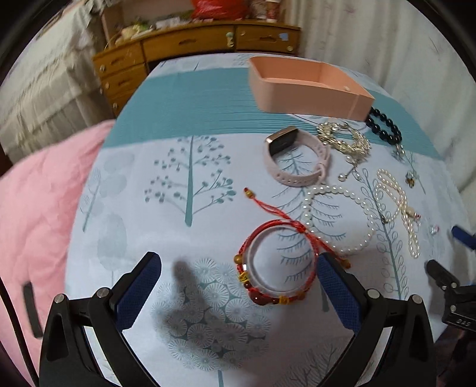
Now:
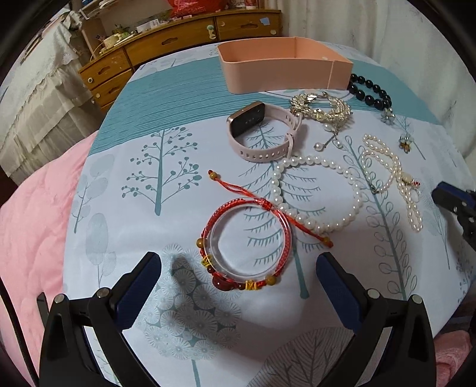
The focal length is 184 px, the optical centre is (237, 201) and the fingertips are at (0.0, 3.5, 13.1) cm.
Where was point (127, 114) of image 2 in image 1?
[149, 112]
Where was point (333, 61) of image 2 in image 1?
[358, 95]
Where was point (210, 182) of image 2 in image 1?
[245, 200]
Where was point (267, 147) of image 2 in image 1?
[298, 172]
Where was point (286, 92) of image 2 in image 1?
[312, 118]
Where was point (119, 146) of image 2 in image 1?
[141, 145]
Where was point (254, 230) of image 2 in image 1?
[287, 250]
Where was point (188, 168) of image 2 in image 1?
[221, 181]
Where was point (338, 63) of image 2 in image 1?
[362, 97]
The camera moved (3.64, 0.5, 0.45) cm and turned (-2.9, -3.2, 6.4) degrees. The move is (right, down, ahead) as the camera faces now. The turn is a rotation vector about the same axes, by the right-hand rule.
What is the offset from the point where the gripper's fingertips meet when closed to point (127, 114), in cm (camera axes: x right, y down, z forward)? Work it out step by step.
In image 1: (149, 112)
Lens distortion: too large to triangulate
Depth ~ 22.6 cm
Right of the camera ~ -17.2 cm
Down from the camera ~ -13.7 cm
Offset = (right, down, depth) - fingertips = (-17.2, -13.7, 22.6) - (0.0, 3.5, 13.1) = (-17.2, -17.2, 9.5) cm
If I closed now, would that point be between the fingertips? no
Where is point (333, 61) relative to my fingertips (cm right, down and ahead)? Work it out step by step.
In image 1: (358, 95)
Lens distortion: too large to triangulate
Depth ~ 15.9 cm
Right of the camera ~ 12.4 cm
Down from the camera ~ -18.0 cm
Offset = (right, down, depth) - fingertips = (12.4, -18.0, 15.9) - (0.0, 3.5, 13.1) = (12.4, -21.5, 2.8) cm
If I closed now, would that point be between the fingertips? no
